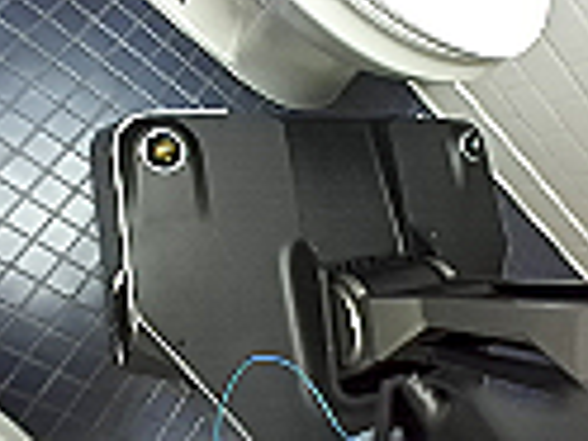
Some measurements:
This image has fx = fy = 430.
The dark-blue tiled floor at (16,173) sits 64.9 centimeters from the camera.
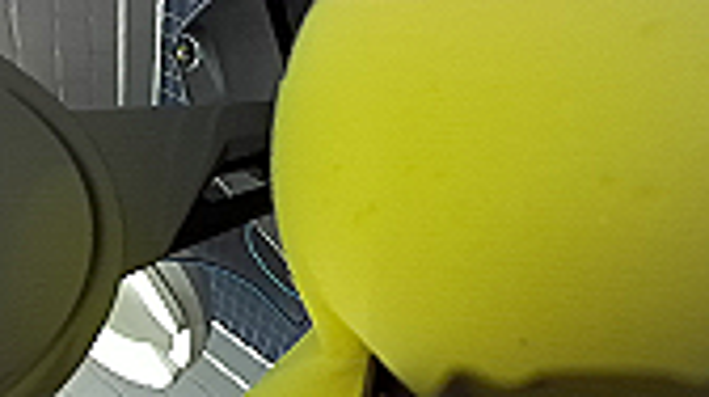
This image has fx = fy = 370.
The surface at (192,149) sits 19.7 centimeters from the camera.
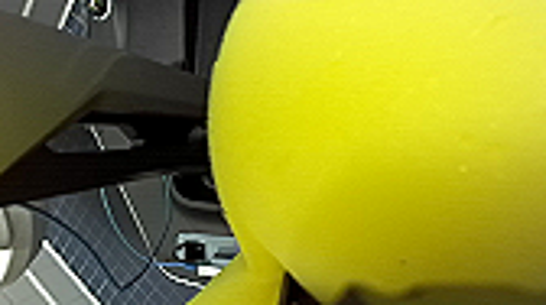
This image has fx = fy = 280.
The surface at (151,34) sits 47.7 centimeters from the camera.
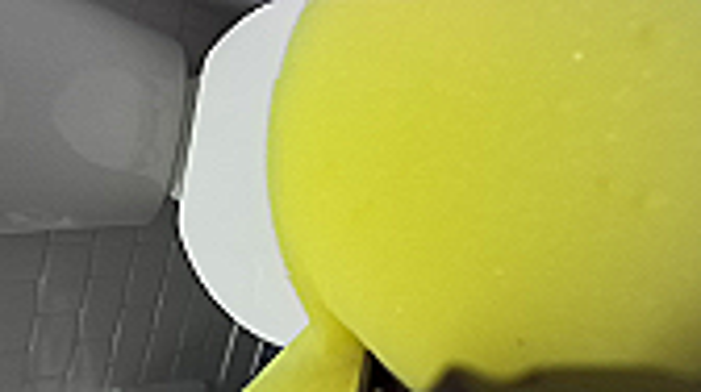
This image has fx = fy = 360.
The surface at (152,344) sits 93.9 centimeters from the camera.
